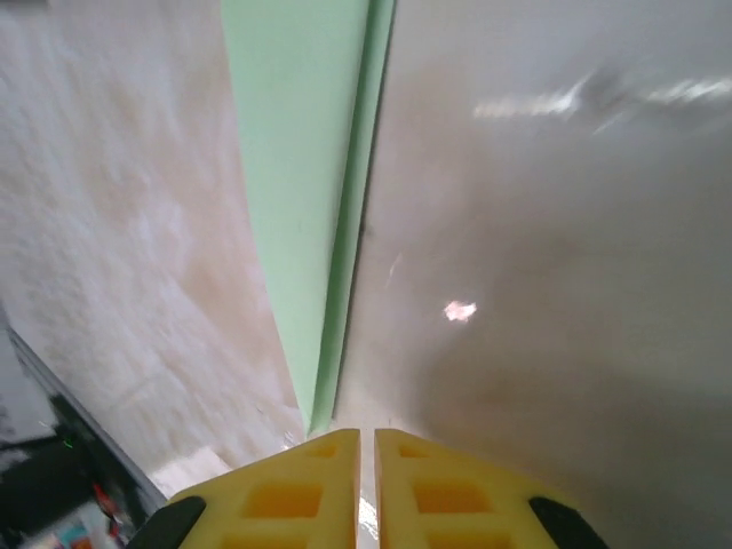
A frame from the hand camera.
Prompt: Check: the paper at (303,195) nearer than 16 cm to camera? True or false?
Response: True

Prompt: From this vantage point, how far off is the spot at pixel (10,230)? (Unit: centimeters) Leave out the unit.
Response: 34.8

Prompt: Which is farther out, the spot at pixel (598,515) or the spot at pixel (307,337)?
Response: spot at pixel (307,337)

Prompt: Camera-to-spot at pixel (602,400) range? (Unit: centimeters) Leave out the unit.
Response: 6.8

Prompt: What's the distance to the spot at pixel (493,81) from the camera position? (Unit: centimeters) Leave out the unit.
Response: 6.5

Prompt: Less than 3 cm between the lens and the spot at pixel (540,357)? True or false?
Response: False

